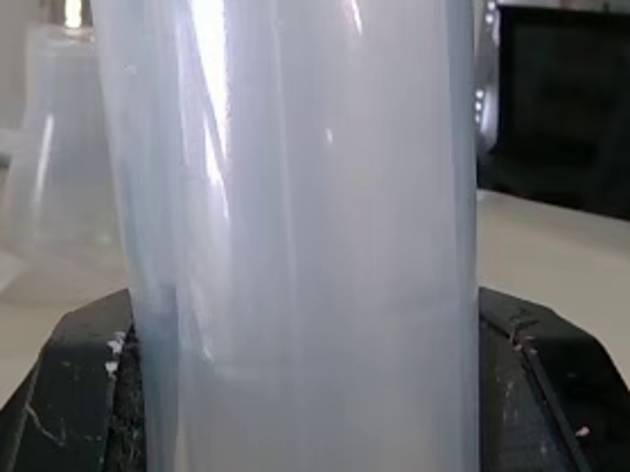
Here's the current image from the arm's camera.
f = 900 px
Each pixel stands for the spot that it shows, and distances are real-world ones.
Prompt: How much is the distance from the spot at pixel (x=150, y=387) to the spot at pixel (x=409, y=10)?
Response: Approximately 4.2 centimetres

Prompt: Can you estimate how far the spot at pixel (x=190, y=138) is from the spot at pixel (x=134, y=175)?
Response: Approximately 0.8 centimetres

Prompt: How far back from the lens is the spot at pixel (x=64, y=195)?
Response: Approximately 43.2 centimetres

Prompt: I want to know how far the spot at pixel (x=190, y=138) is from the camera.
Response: Approximately 7.8 centimetres

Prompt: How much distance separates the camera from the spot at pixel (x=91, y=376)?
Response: Approximately 7.4 centimetres

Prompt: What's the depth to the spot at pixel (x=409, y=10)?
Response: Approximately 7.8 centimetres

